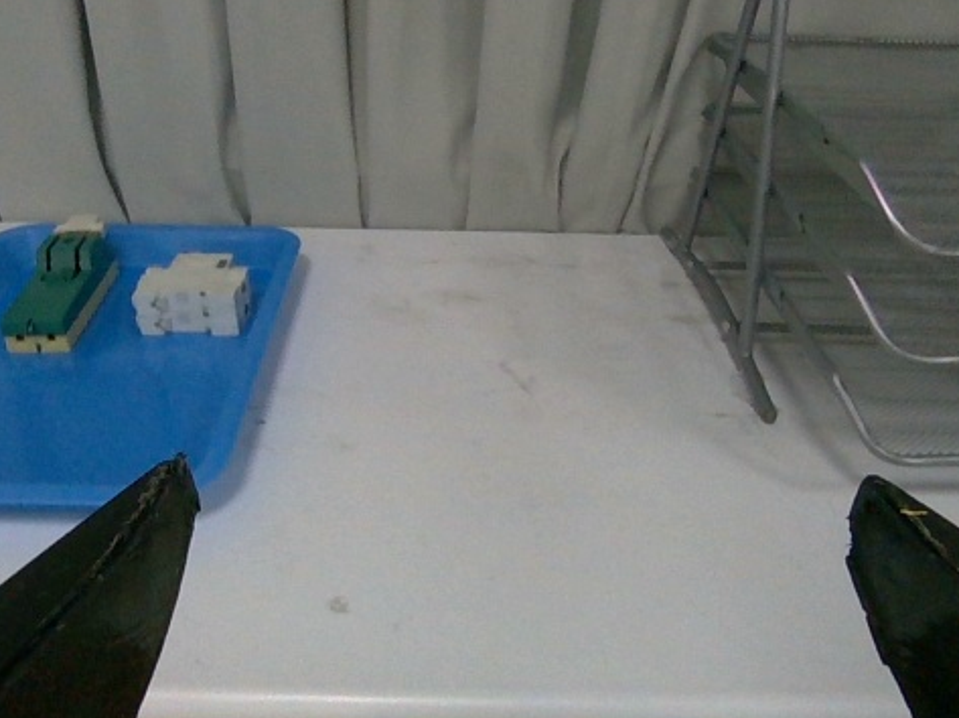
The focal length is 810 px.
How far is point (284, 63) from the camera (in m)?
0.651
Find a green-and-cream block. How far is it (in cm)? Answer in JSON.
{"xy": [63, 289], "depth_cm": 59.2}
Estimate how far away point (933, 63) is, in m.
0.652
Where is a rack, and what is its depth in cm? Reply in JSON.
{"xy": [763, 145], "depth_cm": 52.2}
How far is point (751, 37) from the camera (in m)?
0.613
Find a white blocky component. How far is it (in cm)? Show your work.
Location: (191, 297)
Edges: (134, 292), (252, 295)
Size in the image = sqrt((252 - 134)**2 + (295 - 292)**2) = 118 px
Real size ~ 8.3 cm
Distance from the camera = focal length * real size / size in the image = 810 * 8.3 / 118 = 57.0 cm
